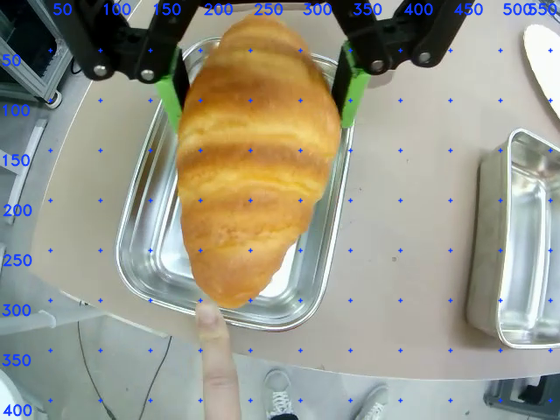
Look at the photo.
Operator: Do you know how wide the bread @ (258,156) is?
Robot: Approximately 2.1 inches.
